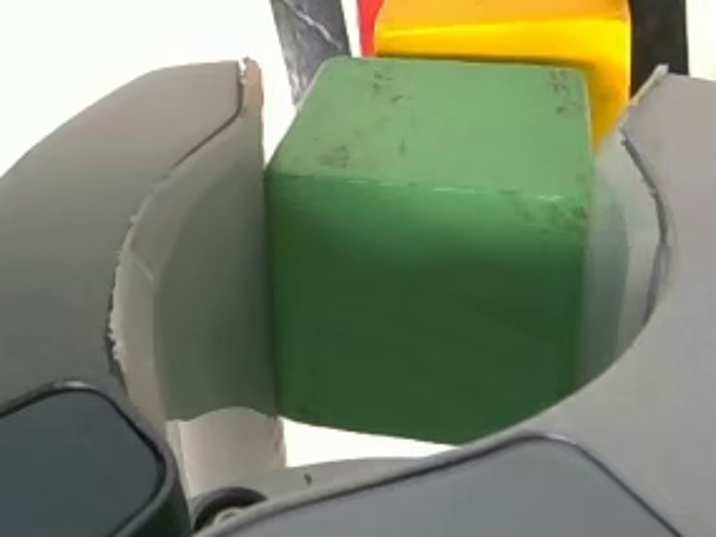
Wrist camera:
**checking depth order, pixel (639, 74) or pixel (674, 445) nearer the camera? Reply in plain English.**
Pixel (674, 445).

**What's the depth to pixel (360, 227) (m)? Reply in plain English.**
Roughly 0.12 metres from the viewpoint.

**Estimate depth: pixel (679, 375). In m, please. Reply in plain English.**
Pixel (679, 375) sits about 0.07 metres away.

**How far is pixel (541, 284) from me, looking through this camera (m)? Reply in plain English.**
Depth: 0.11 metres.

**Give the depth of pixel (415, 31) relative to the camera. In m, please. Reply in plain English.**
Roughly 0.16 metres.

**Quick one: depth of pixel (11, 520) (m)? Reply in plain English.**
I'd say 0.07 metres.

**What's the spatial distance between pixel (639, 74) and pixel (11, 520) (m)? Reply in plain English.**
Estimated: 0.20 metres.

